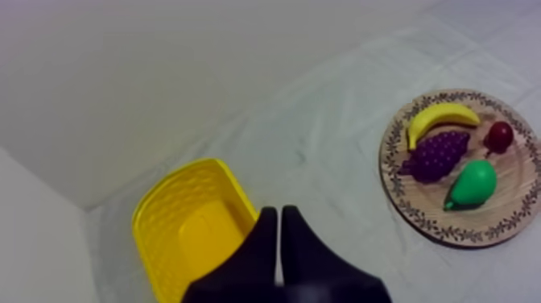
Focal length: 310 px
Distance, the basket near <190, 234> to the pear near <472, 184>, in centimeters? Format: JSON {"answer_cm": 50}
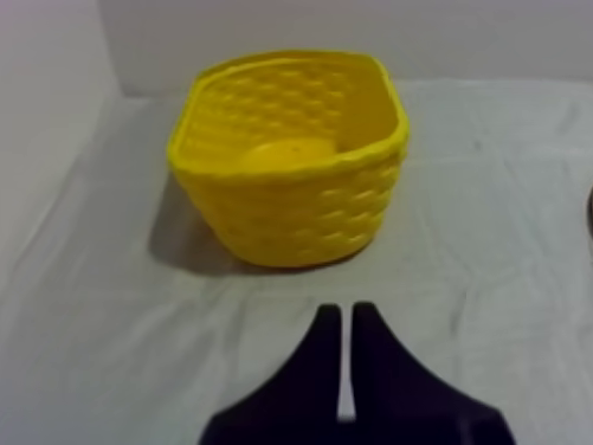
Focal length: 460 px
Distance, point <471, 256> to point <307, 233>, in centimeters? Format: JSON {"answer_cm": 15}
